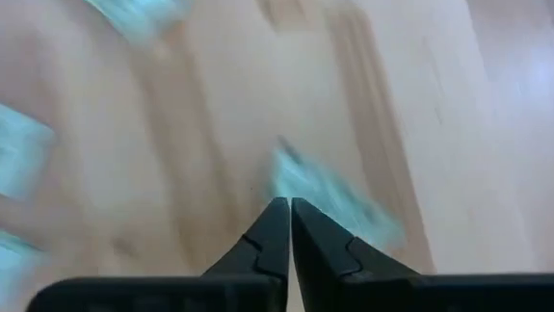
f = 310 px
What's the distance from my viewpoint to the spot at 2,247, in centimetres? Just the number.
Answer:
11.2
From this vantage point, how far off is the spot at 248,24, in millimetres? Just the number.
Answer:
130
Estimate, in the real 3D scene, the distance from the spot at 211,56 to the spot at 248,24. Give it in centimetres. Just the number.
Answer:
2.0
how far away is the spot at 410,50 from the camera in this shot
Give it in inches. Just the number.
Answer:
5.3
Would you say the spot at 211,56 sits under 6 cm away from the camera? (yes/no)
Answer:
no
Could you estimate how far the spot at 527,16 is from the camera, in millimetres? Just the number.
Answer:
141
